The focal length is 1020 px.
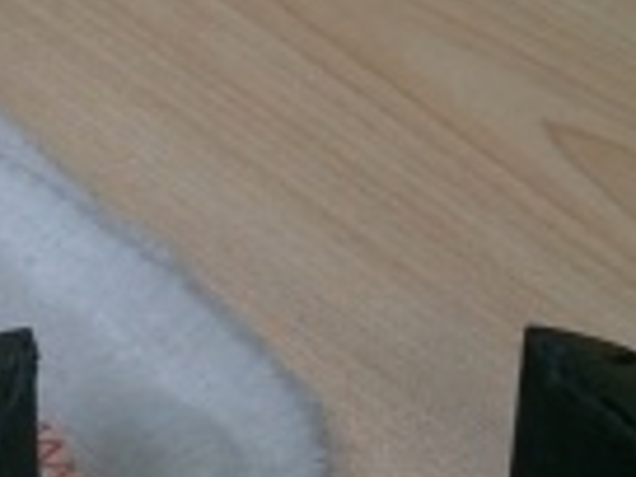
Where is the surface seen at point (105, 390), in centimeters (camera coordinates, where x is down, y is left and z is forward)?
(1.5, 2.2, 10.0)

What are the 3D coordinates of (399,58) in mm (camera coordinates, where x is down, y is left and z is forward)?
(-27, -12, 163)

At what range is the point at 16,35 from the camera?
15.7 centimetres

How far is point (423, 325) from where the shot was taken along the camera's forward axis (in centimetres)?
13.8

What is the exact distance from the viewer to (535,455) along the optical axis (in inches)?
3.61

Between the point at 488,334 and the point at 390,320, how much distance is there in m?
0.013

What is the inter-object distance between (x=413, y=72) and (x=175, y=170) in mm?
41

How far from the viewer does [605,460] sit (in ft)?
0.265

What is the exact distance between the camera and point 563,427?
0.087 metres

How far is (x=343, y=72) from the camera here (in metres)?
0.160

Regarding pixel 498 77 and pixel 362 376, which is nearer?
pixel 362 376

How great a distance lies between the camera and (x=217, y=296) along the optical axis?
0.447ft

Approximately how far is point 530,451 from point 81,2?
10.6cm

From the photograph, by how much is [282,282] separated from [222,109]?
0.031 metres

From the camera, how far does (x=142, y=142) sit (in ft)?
0.487

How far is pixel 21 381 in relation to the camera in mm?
82

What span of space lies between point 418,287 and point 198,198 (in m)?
0.033

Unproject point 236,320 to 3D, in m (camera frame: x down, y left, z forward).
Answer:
(0.010, 0.010, 0.125)

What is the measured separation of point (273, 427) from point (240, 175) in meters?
0.054
